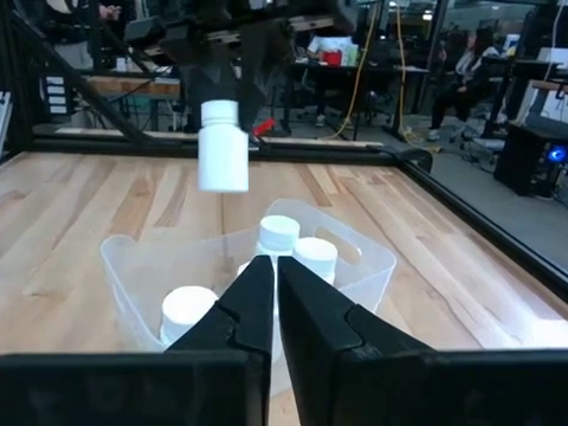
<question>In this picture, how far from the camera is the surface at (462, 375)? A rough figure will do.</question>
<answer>Roughly 4 cm from the viewpoint.</answer>
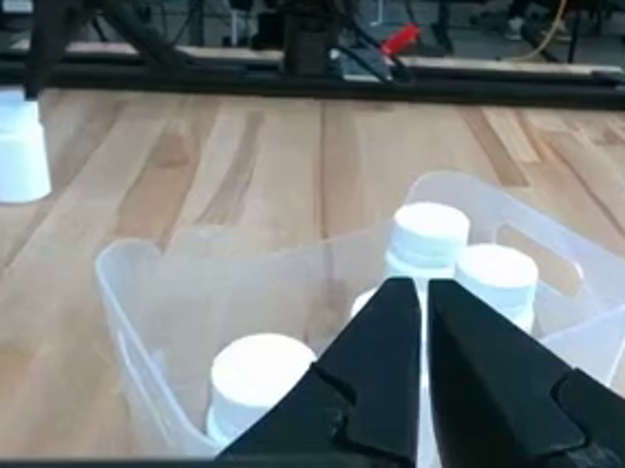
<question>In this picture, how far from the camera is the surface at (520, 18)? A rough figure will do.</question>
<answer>Roughly 402 cm from the viewpoint.</answer>
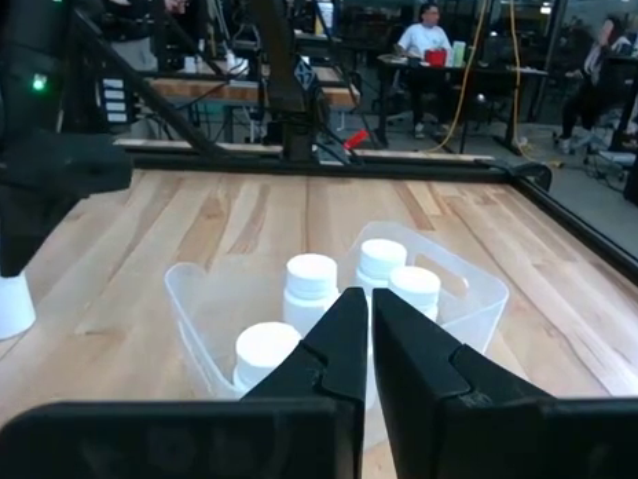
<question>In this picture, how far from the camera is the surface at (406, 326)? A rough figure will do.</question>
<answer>Roughly 8 cm from the viewpoint.</answer>
